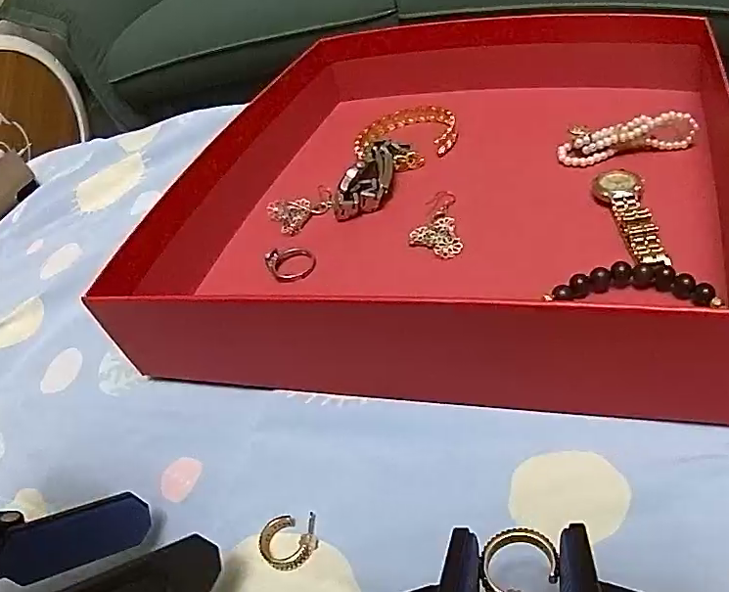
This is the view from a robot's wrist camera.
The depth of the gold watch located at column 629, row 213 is 0.230 meters.
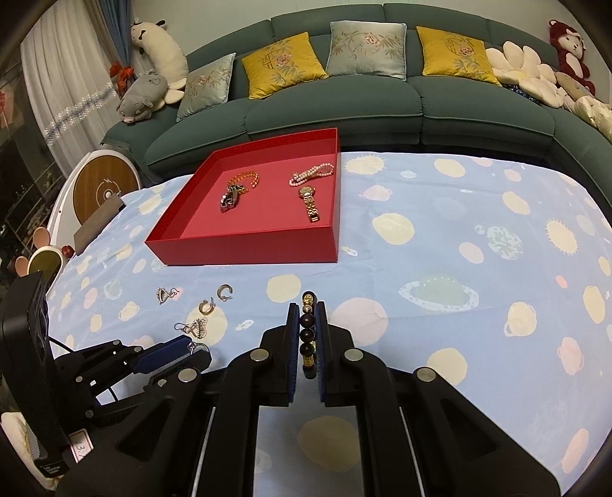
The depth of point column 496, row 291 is 0.163 meters.
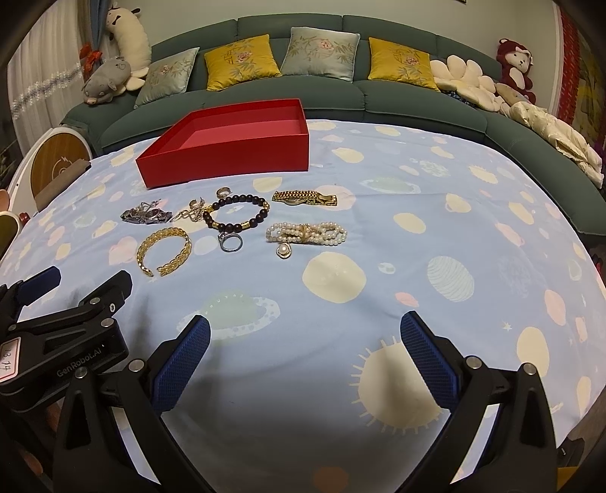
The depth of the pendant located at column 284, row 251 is 0.190 meters.
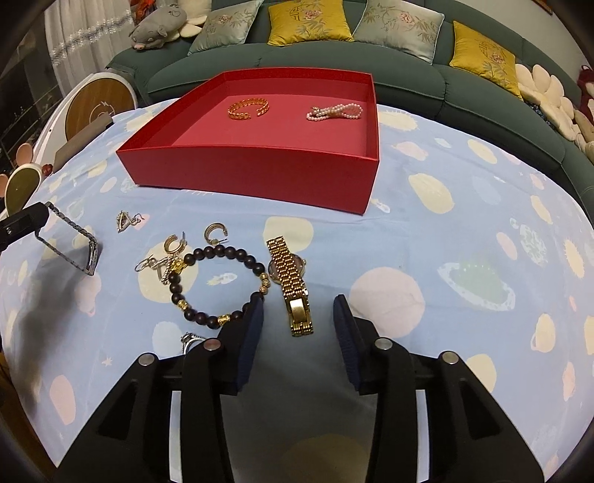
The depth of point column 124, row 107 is 0.800 meters.
